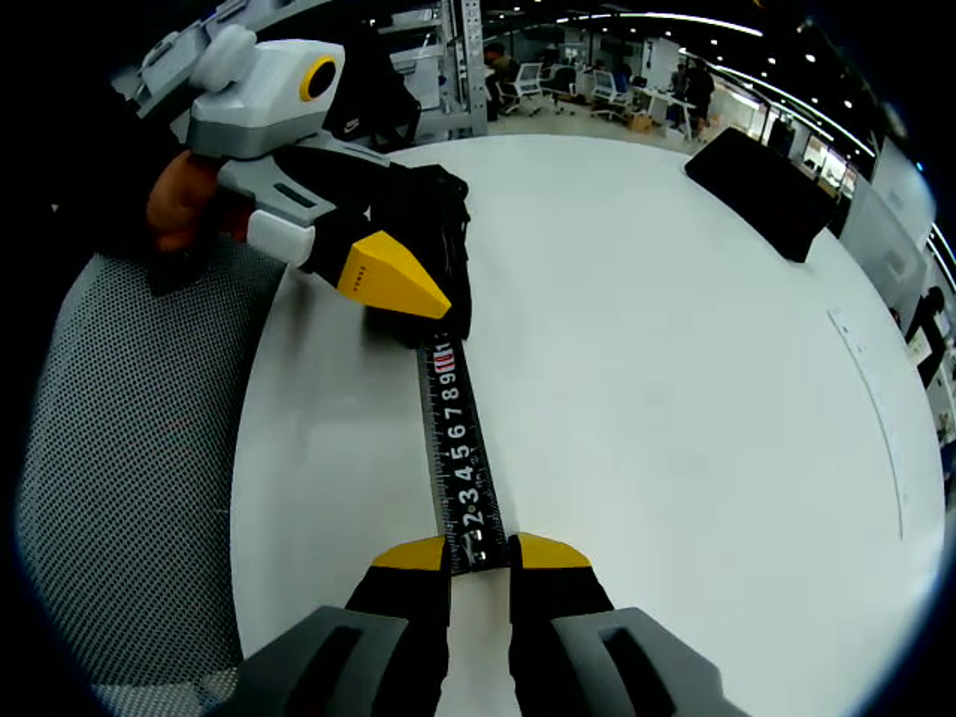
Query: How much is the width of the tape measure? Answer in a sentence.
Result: The tape measure is approximately 22 millimeters in width.
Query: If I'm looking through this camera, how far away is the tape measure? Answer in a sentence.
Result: Along the camera's viewing axis, the tape measure is 110 millimeters out.
